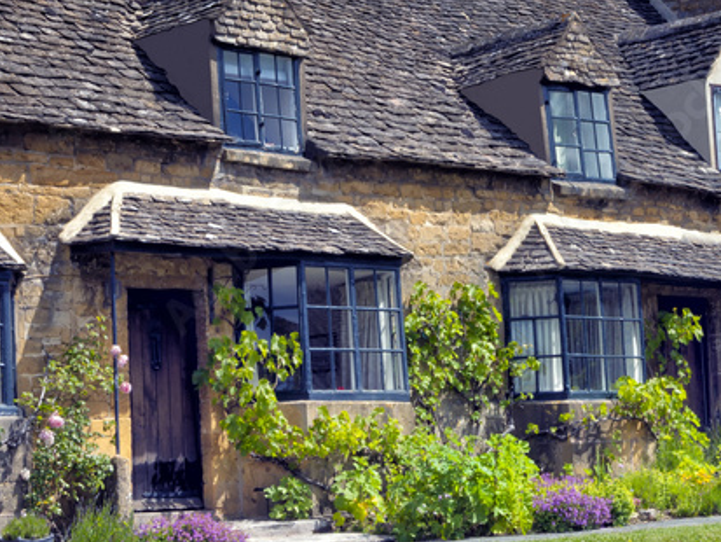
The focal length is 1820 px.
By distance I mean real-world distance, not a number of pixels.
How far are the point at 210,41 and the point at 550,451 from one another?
6.27 meters

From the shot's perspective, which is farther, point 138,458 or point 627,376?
point 627,376

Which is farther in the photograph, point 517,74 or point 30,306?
point 517,74

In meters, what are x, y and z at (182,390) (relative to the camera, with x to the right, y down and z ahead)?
(-1.86, 1.25, 19.23)

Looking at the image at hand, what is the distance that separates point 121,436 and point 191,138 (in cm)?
311

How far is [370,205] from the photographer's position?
20530 millimetres

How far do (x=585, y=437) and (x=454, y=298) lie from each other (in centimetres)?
226

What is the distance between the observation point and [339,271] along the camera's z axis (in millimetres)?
19700

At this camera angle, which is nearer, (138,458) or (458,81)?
(138,458)

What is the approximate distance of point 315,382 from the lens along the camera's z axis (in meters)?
19.5

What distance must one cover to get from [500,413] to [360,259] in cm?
310

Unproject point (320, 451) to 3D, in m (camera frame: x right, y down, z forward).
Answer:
(-0.41, 1.86, 18.87)

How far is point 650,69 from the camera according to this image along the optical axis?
999 inches

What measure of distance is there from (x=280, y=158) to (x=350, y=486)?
3.69 m

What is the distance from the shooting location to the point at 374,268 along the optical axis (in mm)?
19998

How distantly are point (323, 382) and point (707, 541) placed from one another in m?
5.62

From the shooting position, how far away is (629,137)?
24020 millimetres

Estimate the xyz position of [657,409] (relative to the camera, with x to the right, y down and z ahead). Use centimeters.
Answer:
(357, 167, 2186)

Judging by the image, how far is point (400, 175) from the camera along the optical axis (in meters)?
20.8

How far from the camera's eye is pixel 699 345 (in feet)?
80.7

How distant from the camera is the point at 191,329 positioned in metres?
19.3
